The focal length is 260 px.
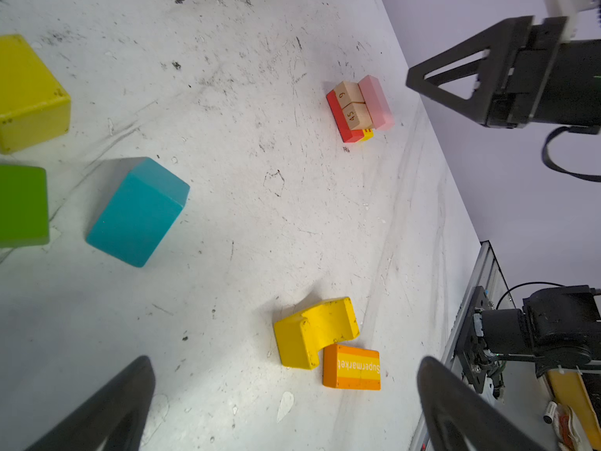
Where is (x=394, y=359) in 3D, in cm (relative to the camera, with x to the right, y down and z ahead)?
(9.7, 13.0, 28.1)

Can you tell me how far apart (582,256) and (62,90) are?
896mm

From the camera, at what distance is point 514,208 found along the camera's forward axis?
2.120 ft

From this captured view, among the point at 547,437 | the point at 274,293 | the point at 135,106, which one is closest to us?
the point at 135,106

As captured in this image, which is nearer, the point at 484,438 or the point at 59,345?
the point at 484,438

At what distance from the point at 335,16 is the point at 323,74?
14.8 centimetres

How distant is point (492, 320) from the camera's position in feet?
1.402

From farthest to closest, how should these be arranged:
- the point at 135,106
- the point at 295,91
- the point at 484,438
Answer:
the point at 295,91 > the point at 135,106 > the point at 484,438

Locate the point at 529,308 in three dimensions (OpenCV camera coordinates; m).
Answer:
(0.335, 0.113, 0.404)

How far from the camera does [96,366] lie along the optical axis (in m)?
0.118

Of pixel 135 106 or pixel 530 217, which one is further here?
pixel 530 217

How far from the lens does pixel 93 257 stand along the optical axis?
0.128 m

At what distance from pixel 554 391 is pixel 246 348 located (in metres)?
0.904

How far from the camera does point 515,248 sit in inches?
26.56

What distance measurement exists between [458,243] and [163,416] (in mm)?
550

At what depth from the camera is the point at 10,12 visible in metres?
0.128

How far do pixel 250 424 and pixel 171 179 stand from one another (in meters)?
0.147

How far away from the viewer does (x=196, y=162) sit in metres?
0.180

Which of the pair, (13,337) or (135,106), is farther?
(135,106)

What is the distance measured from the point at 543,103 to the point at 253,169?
9.25 inches

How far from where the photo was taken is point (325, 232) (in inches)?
10.15

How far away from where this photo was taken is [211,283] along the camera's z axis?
0.544 ft

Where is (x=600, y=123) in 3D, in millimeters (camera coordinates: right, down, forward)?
(224, -71, 208)
